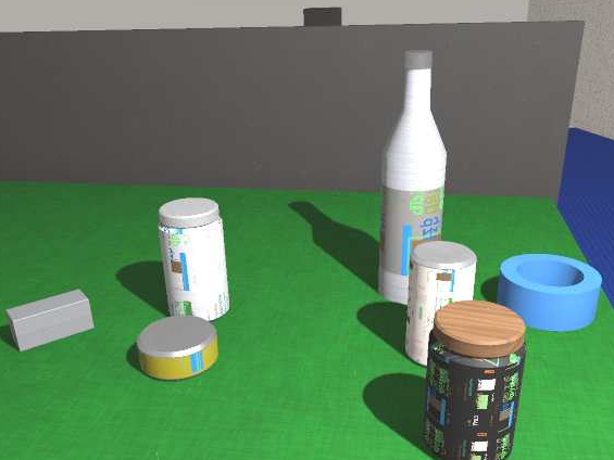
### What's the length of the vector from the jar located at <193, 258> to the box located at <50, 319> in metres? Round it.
0.18 m.

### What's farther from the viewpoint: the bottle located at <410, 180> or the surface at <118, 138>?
The surface at <118, 138>.

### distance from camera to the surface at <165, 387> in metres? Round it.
0.62 m.

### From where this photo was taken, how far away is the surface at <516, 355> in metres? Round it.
0.48 m.

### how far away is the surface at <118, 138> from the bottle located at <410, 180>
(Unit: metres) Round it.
0.75 m.

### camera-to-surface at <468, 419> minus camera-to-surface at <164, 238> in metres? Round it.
-0.22 m.

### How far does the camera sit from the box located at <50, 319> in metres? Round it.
0.70 m.

